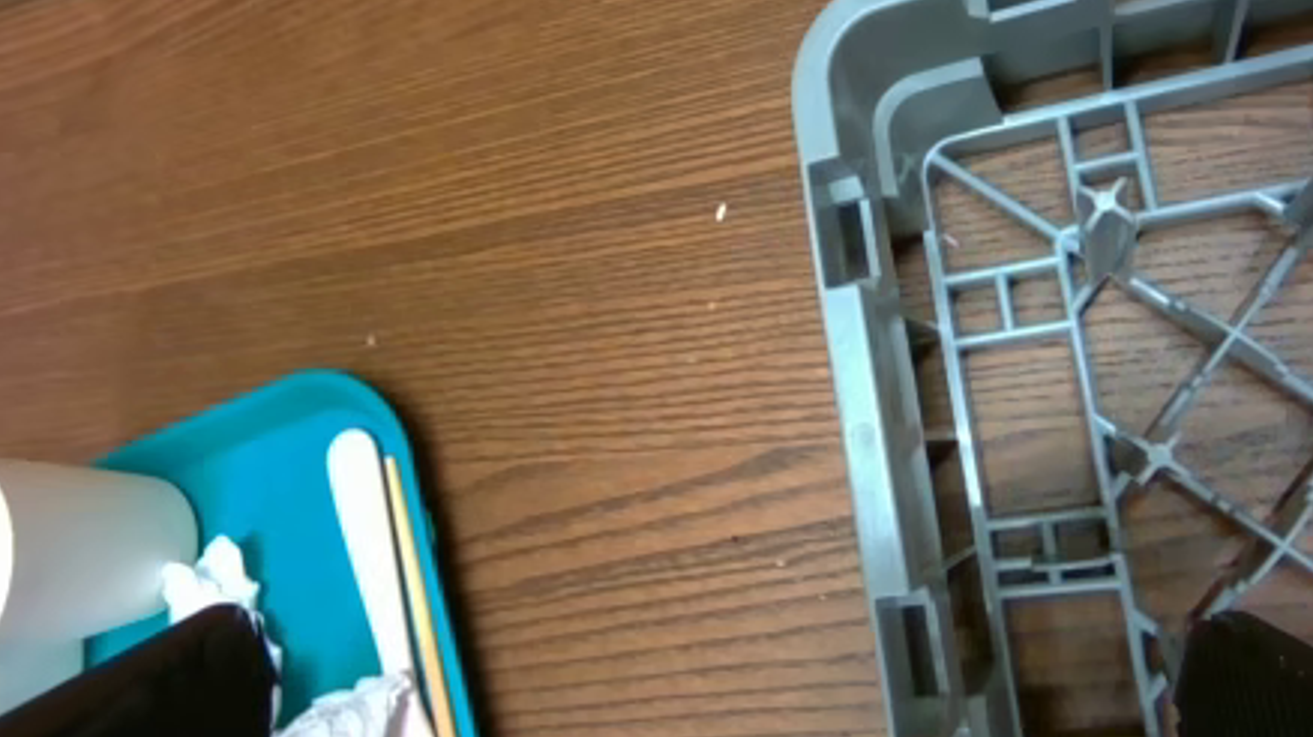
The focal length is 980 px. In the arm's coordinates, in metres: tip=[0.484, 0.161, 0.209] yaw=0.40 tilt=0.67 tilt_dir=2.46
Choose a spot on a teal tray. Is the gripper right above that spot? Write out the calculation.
Teal tray: at (241, 453)
Spot straight below the gripper: (918, 551)
Gap right in the image ≈ -0.291 m
Gap up in the image ≈ 0.018 m
Image right, in the arm's axes = (cos(yaw), sin(yaw)) = (cos(0.40), sin(0.40)) = (0.921, 0.389)
Image up, in the arm's axes = (-sin(yaw), cos(yaw)) = (-0.389, 0.921)
Move = gap right × image right + gap up × image up = -0.291 × (0.921, 0.389) + 0.018 × (-0.389, 0.921) = (-0.275, -0.097) m
Target = tip + move = (0.484, 0.161) + (-0.275, -0.097) = (0.209, 0.064) m
Length of the move = √((-0.275)² + (-0.097)²) = 0.292 m
Lined up (within 0.02 m)? 0.292 ≥ 0.02, so no
